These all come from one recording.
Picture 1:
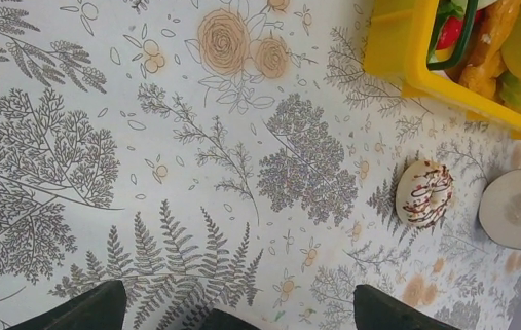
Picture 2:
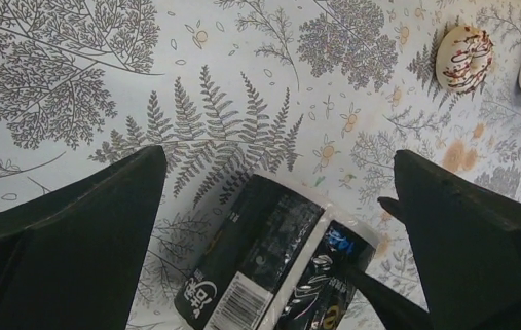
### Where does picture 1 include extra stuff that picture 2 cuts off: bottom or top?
Top.

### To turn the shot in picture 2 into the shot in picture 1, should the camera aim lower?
No.

